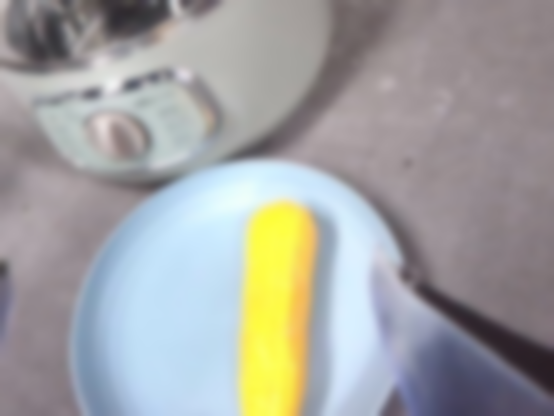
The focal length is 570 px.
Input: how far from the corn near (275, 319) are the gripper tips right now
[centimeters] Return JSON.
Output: {"result_cm": 17.6}
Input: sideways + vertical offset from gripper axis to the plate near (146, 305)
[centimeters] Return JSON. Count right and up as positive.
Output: {"right_cm": -3.1, "up_cm": -14.6}
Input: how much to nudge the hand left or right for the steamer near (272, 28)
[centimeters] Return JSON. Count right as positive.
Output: {"right_cm": 4.9}
